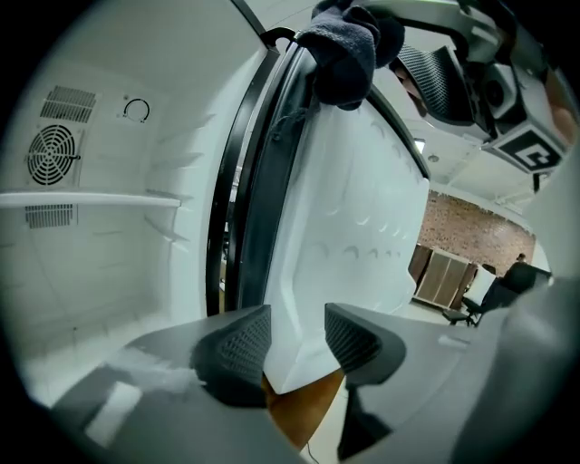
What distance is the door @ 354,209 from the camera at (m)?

Approximately 0.158 m.

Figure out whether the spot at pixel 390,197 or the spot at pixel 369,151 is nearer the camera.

The spot at pixel 369,151.

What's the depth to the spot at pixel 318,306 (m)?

Approximately 0.176 m.

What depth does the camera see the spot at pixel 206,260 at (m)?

Approximately 0.119 m.

